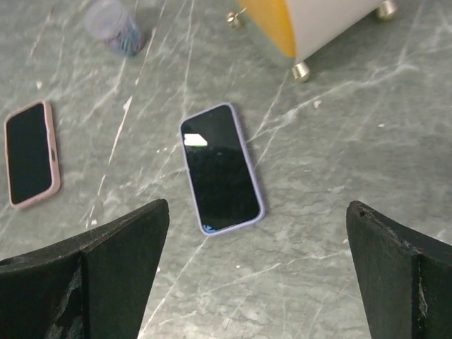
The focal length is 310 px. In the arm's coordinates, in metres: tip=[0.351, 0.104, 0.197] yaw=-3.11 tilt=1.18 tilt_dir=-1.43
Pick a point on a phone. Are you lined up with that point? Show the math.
Phone: pixel (227, 195)
Going straight down, the gripper lands at: (308, 236)
Error right in the image ≈ -0.088 m
Error up in the image ≈ 0.045 m
Image right, in the arm's axes = (cos(yaw), sin(yaw)) = (cos(-3.11), sin(-3.11)) = (-1.000, -0.032)
Image up, in the arm's axes = (-sin(yaw), cos(yaw)) = (0.032, -1.000)
Move = error right × image right + error up × image up = -0.088 × (-1.000, -0.032) + 0.045 × (0.032, -1.000) = (0.089, -0.042) m
New position = tip + move = (0.351, 0.104) + (0.089, -0.042) = (0.440, 0.062) m
Length of the move = √(0.089² + (-0.042)²) = 0.098 m
Lined up (within 0.02 m)? 0.098 ≥ 0.02, so no
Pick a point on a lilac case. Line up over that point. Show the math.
Lilac case: pixel (237, 226)
Going straight down, the gripper lands at: (308, 236)
Error right in the image ≈ -0.075 m
Error up in the image ≈ 0.011 m
Image right, in the arm's axes = (cos(yaw), sin(yaw)) = (cos(-3.11), sin(-3.11)) = (-1.000, -0.032)
Image up, in the arm's axes = (-sin(yaw), cos(yaw)) = (0.032, -1.000)
Move = error right × image right + error up × image up = -0.075 × (-1.000, -0.032) + 0.011 × (0.032, -1.000) = (0.075, -0.009) m
New position = tip + move = (0.351, 0.104) + (0.075, -0.009) = (0.426, 0.095) m
Length of the move = √(0.075² + (-0.009)²) = 0.076 m
Lined up to begin with (within 0.02 m)? 0.076 ≥ 0.02, so no
